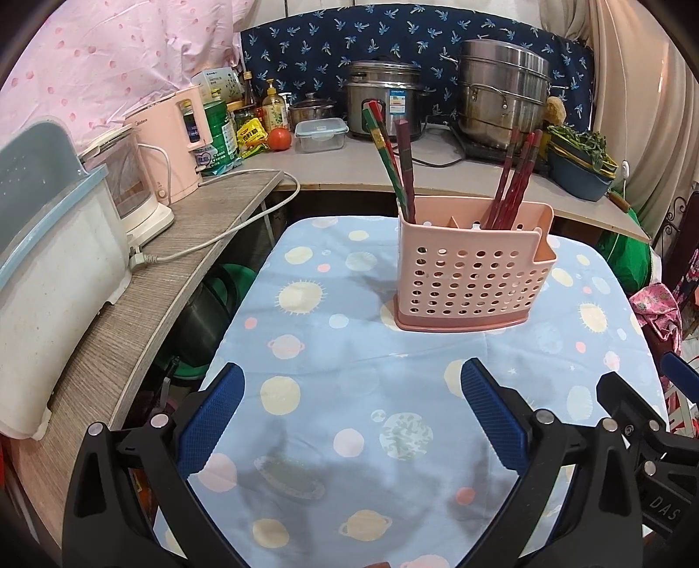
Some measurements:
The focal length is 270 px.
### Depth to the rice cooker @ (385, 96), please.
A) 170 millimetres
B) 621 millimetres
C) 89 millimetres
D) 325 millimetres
B

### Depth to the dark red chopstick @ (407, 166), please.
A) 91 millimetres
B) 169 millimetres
B

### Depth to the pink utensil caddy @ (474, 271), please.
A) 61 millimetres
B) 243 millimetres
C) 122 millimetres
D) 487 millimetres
B

